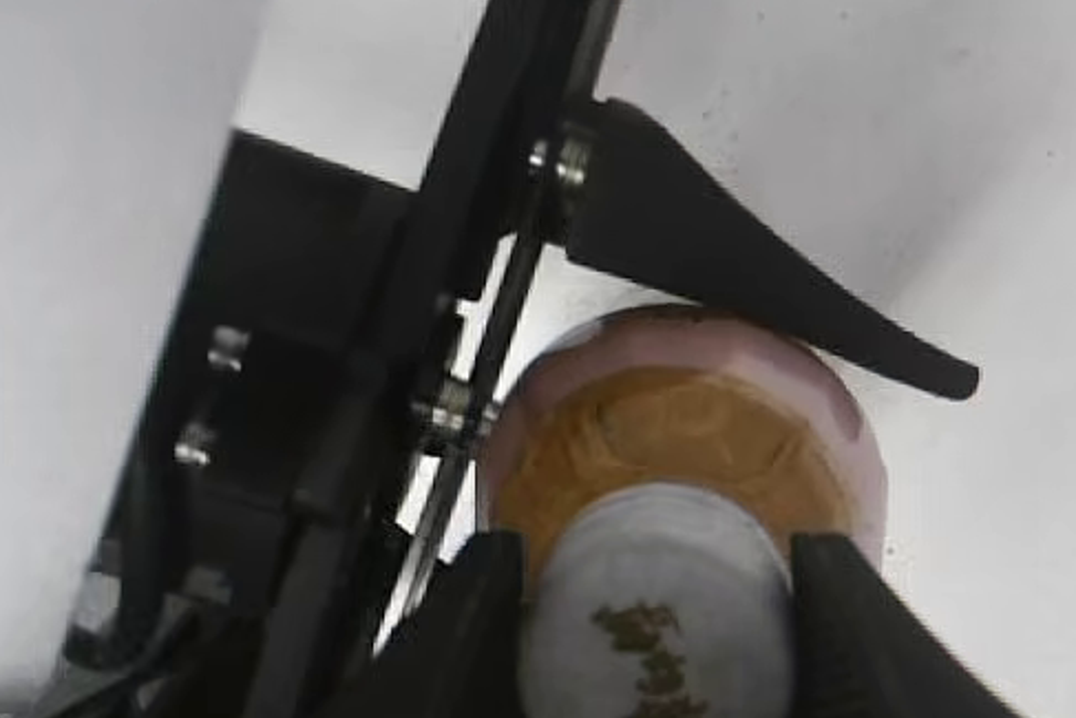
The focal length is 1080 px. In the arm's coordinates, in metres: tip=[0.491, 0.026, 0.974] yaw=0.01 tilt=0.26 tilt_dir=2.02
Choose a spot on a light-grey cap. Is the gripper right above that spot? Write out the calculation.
Light-grey cap: at (650, 646)
Where the gripper would land: (662, 616)
Gap right in the image ~ 0.000 m
Gap up in the image ~ 0.004 m
Image right, in the arm's axes = (cos(yaw), sin(yaw)) = (cos(0.01), sin(0.01)) = (1.000, 0.010)
Image up, in the arm's axes = (-sin(yaw), cos(yaw)) = (-0.010, 1.000)
Move = gap right * image right + gap up * image up = 0.000 * (1.000, 0.010) + 0.004 * (-0.010, 1.000) = (0.000, 0.004) m
Goal = tip + move = (0.491, 0.026) + (0.000, 0.004) = (0.491, 0.030) m
Length of the move = sqrt(0.000**2 + 0.004**2) = 0.004 m
Lined up (within 0.02 m)? 0.004 < 0.02, so yes
